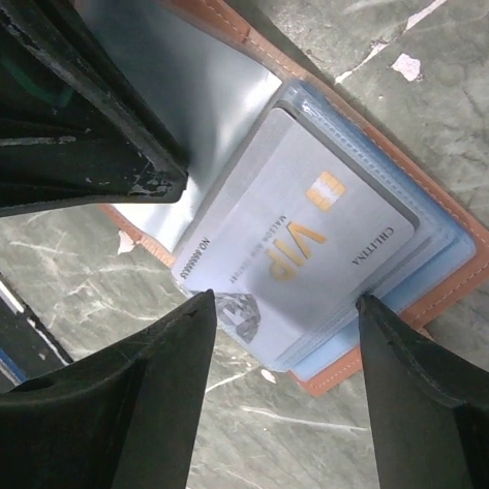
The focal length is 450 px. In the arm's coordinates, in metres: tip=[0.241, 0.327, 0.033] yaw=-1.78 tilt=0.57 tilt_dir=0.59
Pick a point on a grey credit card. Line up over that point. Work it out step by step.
Grey credit card: pixel (301, 238)
Spot straight below the gripper: (294, 291)
Gap right in the picture ~ 0.003 m
Gap up in the picture ~ 0.021 m
Picture right, in the arm's axes = (cos(yaw), sin(yaw)) = (cos(-1.78), sin(-1.78)) = (-0.208, -0.978)
Picture up, in the arm's axes = (-sin(yaw), cos(yaw)) = (0.978, -0.208)
Move = gap right * picture right + gap up * picture up = 0.003 * (-0.208, -0.978) + 0.021 * (0.978, -0.208) = (0.020, -0.007) m
Goal = tip + move = (0.241, 0.327) + (0.020, -0.007) = (0.261, 0.320) m
Length of the move = sqrt(0.020**2 + (-0.007)**2) = 0.021 m
Lined up before the move (within 0.02 m)? 0.021 >= 0.02, so no
